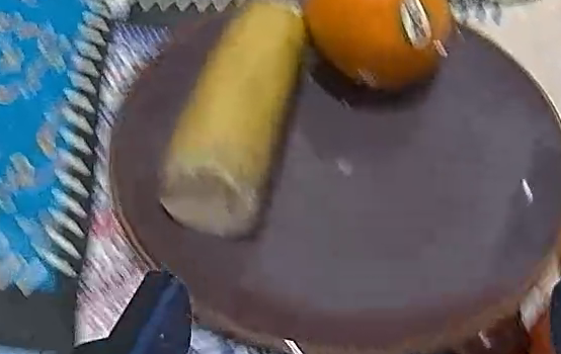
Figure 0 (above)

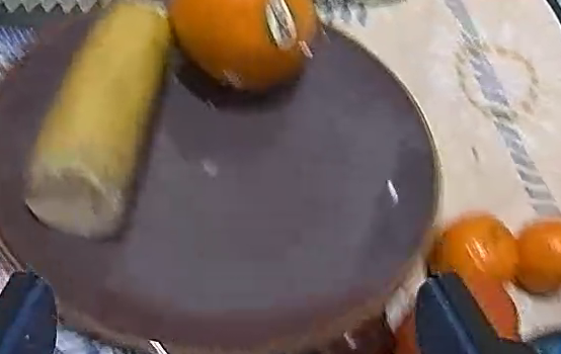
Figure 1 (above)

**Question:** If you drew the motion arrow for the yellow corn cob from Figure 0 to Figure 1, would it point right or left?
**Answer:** Left

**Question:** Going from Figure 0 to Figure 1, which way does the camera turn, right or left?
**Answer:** Right

